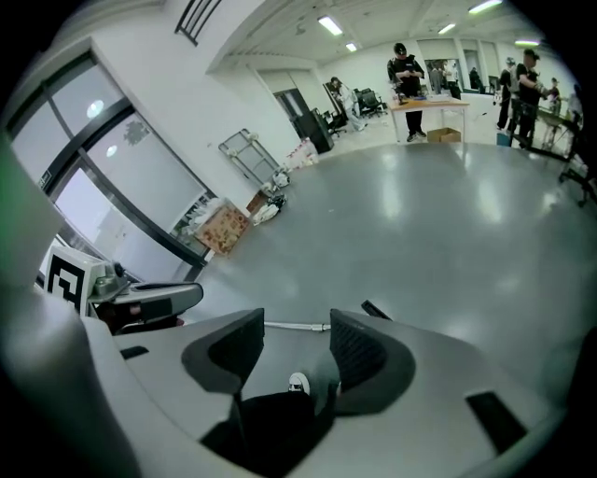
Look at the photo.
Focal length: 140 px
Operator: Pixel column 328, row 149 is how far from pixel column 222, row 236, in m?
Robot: 3.156 metres.
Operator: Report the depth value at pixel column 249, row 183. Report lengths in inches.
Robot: 83.0 inches.
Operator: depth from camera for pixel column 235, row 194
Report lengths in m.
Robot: 1.969 metres.
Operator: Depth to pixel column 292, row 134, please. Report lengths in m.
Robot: 2.780 metres.
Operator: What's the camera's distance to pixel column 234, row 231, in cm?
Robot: 182.4 centimetres.
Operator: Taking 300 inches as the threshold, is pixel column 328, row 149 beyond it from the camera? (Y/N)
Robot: N.
